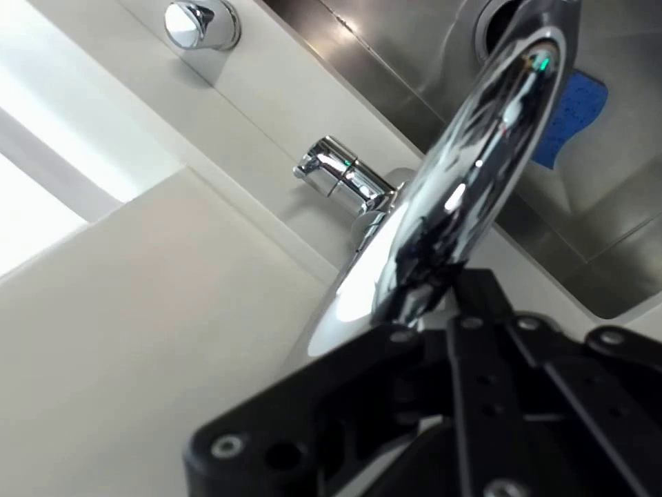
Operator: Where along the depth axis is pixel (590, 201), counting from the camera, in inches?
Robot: 25 inches
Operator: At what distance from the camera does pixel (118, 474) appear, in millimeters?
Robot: 290 millimeters
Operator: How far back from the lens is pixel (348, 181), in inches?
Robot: 18 inches
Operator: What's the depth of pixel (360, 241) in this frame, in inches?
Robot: 17 inches
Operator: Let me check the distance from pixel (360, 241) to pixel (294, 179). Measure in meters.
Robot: 0.13 meters
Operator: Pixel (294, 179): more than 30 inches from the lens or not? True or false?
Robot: false
